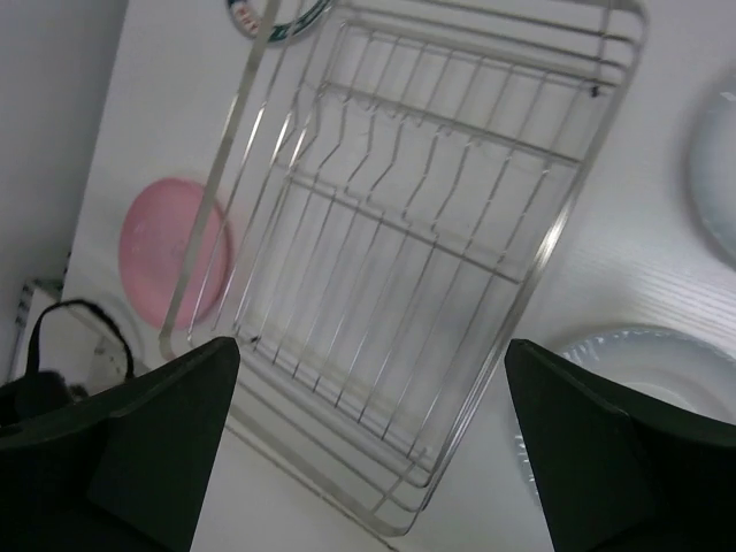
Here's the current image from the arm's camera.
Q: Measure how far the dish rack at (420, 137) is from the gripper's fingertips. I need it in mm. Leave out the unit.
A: 342
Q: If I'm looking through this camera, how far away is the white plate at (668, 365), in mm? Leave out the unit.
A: 345
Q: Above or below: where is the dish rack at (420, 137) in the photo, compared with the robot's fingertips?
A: above
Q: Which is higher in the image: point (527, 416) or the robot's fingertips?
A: the robot's fingertips
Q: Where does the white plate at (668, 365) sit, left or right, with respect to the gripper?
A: right
